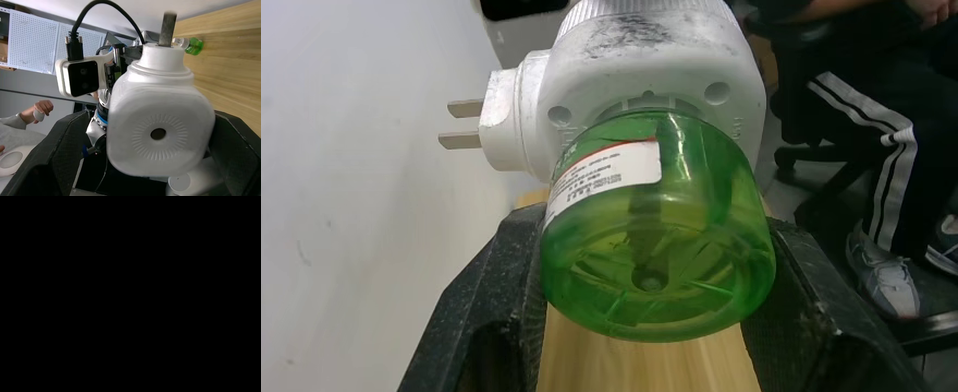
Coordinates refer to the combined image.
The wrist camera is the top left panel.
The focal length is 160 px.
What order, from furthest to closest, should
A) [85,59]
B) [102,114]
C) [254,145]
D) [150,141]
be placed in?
[102,114] > [85,59] > [150,141] > [254,145]

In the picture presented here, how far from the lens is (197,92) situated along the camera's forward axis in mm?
79

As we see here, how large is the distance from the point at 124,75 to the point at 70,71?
121 millimetres

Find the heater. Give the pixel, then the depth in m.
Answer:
(158, 127), 0.081 m

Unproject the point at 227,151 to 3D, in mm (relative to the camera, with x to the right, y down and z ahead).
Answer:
(45, 25, 73)

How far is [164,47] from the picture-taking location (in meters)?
0.079

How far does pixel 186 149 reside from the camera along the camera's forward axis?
88 mm

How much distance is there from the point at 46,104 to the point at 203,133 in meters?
0.944

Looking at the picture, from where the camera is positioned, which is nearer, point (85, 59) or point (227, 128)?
point (227, 128)

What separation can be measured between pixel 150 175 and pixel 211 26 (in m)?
0.432

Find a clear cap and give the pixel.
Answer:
[180, 42]

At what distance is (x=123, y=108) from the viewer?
75 millimetres

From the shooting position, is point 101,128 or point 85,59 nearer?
point 85,59

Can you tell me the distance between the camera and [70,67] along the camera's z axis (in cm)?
18.7

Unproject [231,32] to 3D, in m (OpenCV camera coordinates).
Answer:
(0.223, -0.147, 0.346)

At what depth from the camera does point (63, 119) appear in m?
0.082

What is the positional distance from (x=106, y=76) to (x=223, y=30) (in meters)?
0.319

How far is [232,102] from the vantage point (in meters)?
0.315

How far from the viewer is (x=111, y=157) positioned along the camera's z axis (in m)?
0.090
